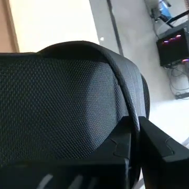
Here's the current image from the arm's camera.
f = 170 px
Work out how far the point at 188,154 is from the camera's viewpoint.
0.06 m

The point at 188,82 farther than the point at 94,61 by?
2.91 m

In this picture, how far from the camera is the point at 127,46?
2.21 m

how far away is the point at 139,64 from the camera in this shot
2.33 m

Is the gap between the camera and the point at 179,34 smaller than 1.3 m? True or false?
false

